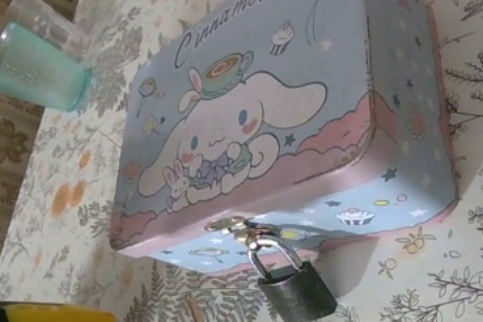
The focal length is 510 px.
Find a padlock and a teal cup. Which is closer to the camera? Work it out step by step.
Padlock: pixel (296, 289), depth ≈ 23.5 cm
Teal cup: pixel (28, 70), depth ≈ 55.3 cm
Depths: 23.5 < 55.3
Closer to the camera: padlock
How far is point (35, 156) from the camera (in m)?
0.664
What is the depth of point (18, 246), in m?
0.610
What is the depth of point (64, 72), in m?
0.582
